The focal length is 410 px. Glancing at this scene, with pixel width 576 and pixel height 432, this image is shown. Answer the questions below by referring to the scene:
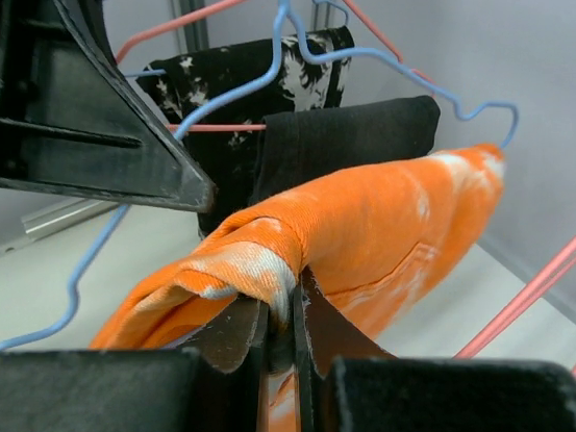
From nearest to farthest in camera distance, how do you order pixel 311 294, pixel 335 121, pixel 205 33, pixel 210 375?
1. pixel 210 375
2. pixel 311 294
3. pixel 335 121
4. pixel 205 33

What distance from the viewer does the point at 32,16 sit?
0.499ft

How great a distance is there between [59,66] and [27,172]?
0.140 ft

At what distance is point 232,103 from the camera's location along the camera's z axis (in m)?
0.435

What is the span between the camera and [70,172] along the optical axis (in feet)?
0.520

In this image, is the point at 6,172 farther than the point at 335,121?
No

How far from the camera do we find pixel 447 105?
0.621m

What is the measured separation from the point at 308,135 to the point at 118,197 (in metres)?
0.221

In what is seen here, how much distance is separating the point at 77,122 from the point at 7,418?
0.492 feet

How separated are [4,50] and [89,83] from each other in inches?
1.09

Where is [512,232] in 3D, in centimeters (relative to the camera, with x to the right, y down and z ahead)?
(34.7, 2.6, 61.9)

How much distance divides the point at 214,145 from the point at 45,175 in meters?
0.300

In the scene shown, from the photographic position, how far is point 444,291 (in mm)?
586

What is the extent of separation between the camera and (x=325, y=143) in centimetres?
36.7

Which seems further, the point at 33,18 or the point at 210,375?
the point at 33,18

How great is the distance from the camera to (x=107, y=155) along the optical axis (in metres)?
0.159

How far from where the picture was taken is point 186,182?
0.163 m

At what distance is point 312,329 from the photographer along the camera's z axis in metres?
0.088

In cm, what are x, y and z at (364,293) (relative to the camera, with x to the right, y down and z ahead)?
(3.4, 3.4, 17.9)

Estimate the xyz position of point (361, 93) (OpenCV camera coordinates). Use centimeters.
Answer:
(13.9, -23.0, 76.3)

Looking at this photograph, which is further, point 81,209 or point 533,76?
point 81,209

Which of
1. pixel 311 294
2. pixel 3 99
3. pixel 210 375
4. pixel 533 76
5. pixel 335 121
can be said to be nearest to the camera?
pixel 210 375

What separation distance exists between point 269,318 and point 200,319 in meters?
0.038
